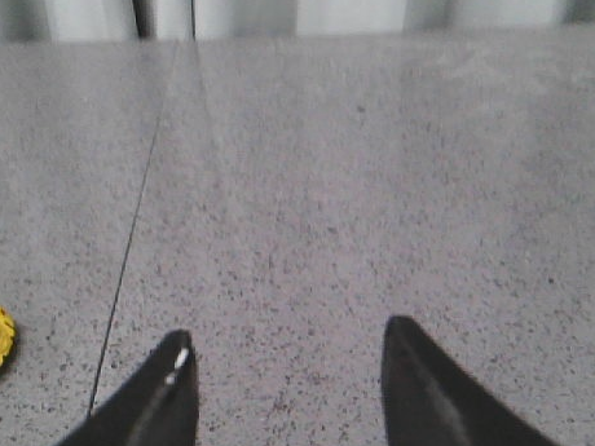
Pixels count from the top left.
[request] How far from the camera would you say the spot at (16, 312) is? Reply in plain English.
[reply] Around 33.6 centimeters.
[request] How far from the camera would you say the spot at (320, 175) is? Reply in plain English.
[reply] Around 44.5 centimeters.
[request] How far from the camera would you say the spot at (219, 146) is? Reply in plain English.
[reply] Around 47.9 centimeters.
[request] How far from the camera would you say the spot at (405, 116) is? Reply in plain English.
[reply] Around 51.9 centimeters.
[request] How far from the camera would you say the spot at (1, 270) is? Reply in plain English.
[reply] Around 36.3 centimeters.
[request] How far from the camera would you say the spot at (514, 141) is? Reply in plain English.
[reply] Around 48.4 centimeters.
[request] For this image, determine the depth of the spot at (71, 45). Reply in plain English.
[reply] Close to 65.1 centimeters.
